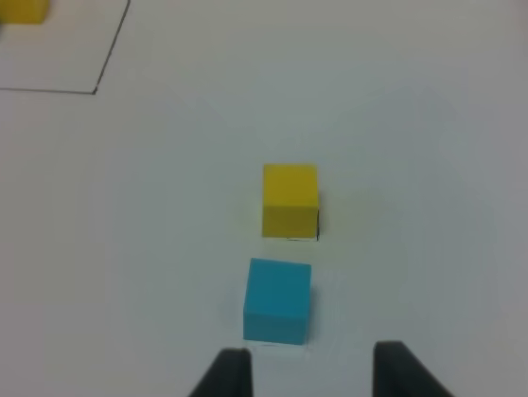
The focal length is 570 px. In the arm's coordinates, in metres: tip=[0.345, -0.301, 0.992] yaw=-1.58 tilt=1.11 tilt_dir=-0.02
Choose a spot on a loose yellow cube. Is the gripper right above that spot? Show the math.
Loose yellow cube: at (289, 199)
Where the gripper would land: below the picture
Offset right in the picture ≈ 0.012 m
Offset up in the picture ≈ 0.230 m
Picture right, in the arm's axes = (cos(yaw), sin(yaw)) = (cos(-1.58), sin(-1.58)) = (-0.009, -1.000)
Picture up, in the arm's axes = (-sin(yaw), cos(yaw)) = (1.000, -0.009)
Move = offset right * picture right + offset up * picture up = 0.012 * (-0.009, -1.000) + 0.230 * (1.000, -0.009) = (0.230, -0.014) m
Goal = tip + move = (0.345, -0.301) + (0.230, -0.014) = (0.575, -0.315) m
Distance to move = sqrt(0.230^2 + (-0.014)^2) = 0.230 m
Lined up (within 0.02 m)? 0.230 >= 0.02, so no
